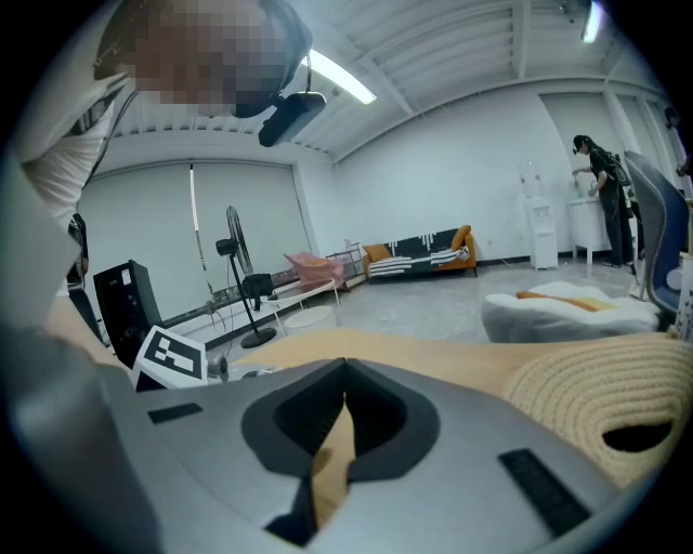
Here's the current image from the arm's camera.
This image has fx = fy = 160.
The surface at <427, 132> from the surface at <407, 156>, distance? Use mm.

547 mm.

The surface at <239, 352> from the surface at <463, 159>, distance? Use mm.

3909 mm.

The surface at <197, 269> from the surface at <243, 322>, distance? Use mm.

927 mm.

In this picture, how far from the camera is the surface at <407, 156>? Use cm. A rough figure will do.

241 cm.

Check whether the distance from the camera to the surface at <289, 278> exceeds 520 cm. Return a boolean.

False

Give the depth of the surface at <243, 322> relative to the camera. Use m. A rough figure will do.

1.84 m.

